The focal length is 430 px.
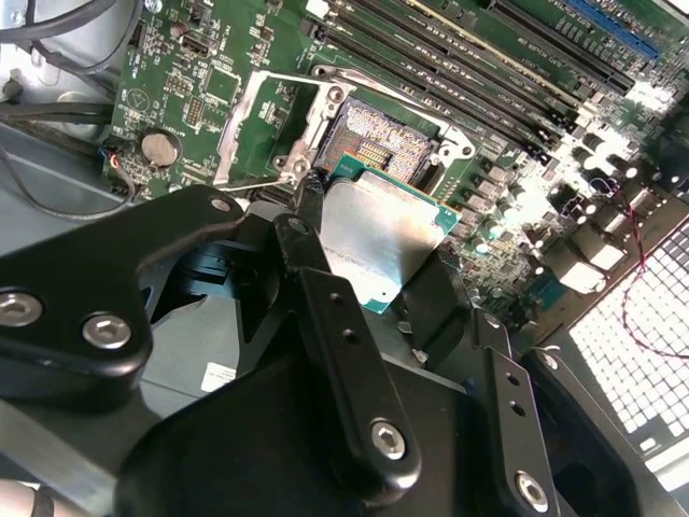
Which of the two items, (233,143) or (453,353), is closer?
(453,353)

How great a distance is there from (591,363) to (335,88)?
0.217 metres

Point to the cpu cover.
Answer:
(248, 124)

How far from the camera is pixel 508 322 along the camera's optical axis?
12.50 inches

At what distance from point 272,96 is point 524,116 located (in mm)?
139

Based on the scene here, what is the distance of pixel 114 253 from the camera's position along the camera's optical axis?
3.02 inches

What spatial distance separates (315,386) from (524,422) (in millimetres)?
43

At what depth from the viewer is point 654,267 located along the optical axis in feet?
0.786

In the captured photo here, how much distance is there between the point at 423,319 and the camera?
0.140 meters

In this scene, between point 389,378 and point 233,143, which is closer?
point 389,378

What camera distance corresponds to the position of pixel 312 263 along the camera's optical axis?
102 millimetres

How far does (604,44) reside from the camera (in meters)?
0.215

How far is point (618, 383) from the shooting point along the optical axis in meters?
0.232

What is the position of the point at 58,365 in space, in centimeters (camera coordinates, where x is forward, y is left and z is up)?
(5.6, 3.8, -1.5)

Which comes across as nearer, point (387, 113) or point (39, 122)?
point (387, 113)

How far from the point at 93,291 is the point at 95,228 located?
0.018 m

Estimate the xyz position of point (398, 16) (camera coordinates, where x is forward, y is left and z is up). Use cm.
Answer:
(20.8, -2.7, 11.8)

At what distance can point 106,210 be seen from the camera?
24.2cm
